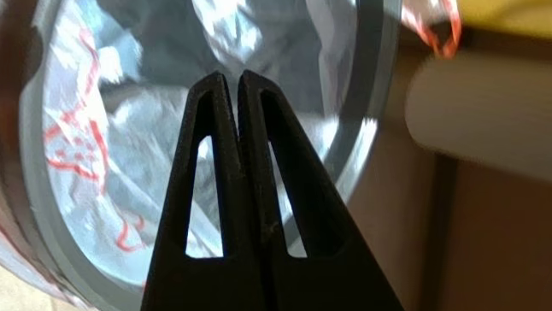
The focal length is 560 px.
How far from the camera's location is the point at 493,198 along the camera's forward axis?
1073 mm

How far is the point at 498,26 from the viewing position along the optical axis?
2.524ft

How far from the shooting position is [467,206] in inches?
43.77

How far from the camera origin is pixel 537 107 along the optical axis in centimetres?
72.7

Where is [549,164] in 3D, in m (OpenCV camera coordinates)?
(0.328, 0.008, 0.748)

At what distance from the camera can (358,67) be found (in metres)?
0.350

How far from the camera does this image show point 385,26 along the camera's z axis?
343 mm

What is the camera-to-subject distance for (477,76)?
76.9cm

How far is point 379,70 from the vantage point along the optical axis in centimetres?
35.6

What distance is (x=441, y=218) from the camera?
115.2 centimetres
